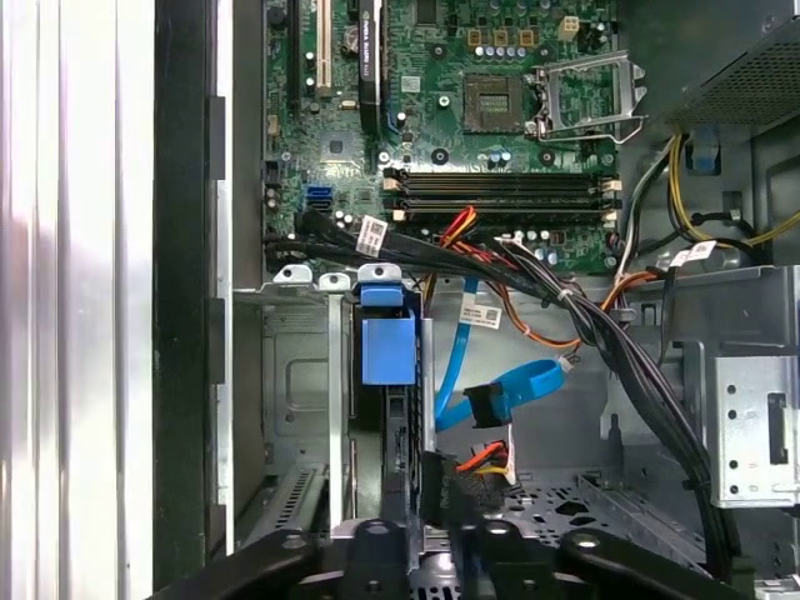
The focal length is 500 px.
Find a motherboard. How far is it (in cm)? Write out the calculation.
Location: (413, 111)
Opposite edges: (264, 134), (612, 136)
Size in pixels = √((612 - 264)² + (136 - 134)²) = 348 px
Actual size ≈ 23.6 cm
Depth = focal length × actual size / size in pixels = 500 × 23.6 / 348 = 33.9 cm
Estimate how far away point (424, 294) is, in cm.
29.1
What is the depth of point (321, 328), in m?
0.351
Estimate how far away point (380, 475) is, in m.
0.202
